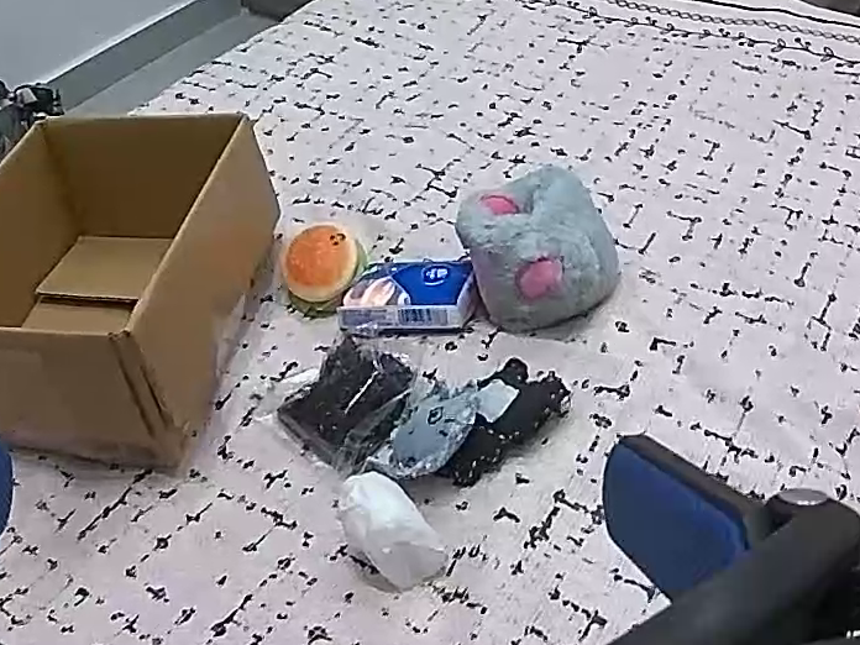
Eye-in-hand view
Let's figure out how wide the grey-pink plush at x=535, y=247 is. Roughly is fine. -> 75 millimetres
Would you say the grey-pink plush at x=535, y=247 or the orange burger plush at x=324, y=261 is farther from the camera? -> The orange burger plush
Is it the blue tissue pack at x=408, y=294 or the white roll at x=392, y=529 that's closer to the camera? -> The white roll
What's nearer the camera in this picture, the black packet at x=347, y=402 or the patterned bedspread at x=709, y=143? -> The black packet
